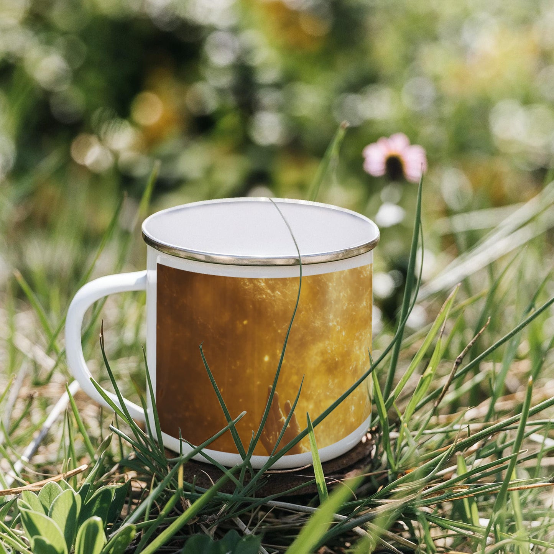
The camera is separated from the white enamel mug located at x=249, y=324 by 29.6 centimetres.
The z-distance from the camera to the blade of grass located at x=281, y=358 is 28.4 centimetres.
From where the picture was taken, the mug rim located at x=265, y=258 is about 29.1 centimetres away.
